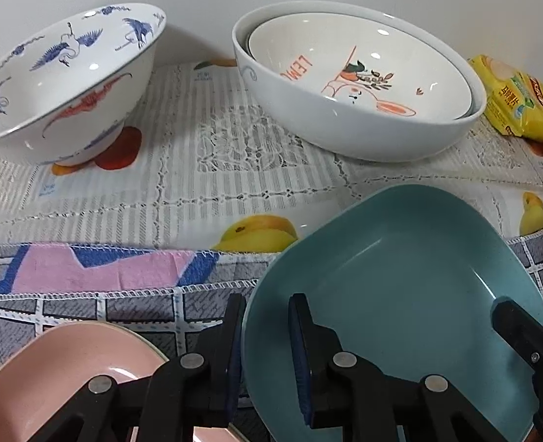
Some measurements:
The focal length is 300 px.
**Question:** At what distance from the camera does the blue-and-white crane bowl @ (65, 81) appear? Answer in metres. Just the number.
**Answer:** 0.217

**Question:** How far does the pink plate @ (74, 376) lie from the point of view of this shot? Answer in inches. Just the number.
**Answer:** 4.3

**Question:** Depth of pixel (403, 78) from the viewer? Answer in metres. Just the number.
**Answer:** 0.246

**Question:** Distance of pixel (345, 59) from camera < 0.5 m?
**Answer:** Yes

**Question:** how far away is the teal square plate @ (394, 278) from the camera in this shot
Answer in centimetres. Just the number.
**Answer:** 13.9

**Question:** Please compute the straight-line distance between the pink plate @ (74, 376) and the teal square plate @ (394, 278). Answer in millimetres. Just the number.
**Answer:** 167

